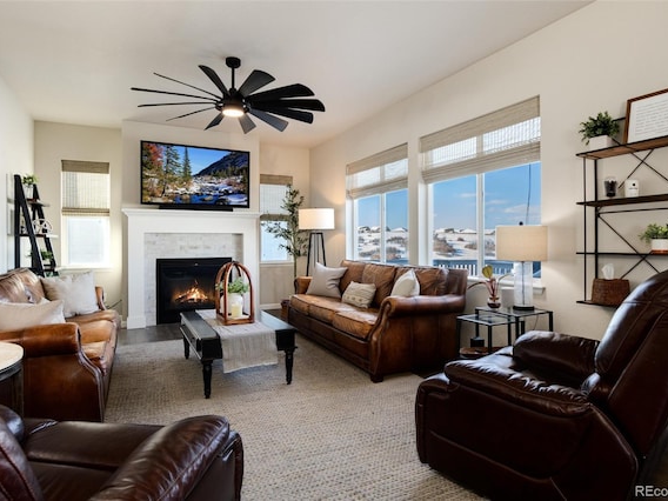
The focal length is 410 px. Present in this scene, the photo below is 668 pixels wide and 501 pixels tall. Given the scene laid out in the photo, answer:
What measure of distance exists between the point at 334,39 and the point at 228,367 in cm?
282

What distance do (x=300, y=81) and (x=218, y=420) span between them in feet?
12.4

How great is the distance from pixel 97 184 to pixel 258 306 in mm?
3045

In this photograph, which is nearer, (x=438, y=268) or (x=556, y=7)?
(x=556, y=7)

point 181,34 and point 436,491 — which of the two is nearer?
point 436,491

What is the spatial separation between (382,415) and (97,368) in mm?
1854

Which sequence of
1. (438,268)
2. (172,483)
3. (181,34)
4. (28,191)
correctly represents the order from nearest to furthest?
(172,483), (181,34), (438,268), (28,191)

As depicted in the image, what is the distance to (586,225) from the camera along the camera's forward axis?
10.1 ft

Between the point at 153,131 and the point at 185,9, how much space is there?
3.24 meters

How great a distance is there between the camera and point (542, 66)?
132 inches

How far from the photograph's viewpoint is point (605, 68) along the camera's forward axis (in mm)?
2926

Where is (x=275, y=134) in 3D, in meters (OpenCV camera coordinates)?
(-0.92, -1.83, 6.49)

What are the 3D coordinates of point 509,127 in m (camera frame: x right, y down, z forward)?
(1.59, -1.11, 3.72)

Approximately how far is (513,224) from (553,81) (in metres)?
1.23

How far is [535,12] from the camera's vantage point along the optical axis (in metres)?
3.10

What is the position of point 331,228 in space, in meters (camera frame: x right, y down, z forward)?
(-0.04, -0.34, 6.35)

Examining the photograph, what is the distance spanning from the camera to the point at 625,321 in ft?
5.07

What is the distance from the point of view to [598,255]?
2971 mm

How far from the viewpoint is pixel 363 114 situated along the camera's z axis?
5534 millimetres

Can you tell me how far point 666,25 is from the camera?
2.60 m

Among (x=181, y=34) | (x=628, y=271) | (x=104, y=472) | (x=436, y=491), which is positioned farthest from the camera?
(x=181, y=34)

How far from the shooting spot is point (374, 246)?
232 inches

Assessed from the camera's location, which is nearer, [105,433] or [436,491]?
[105,433]
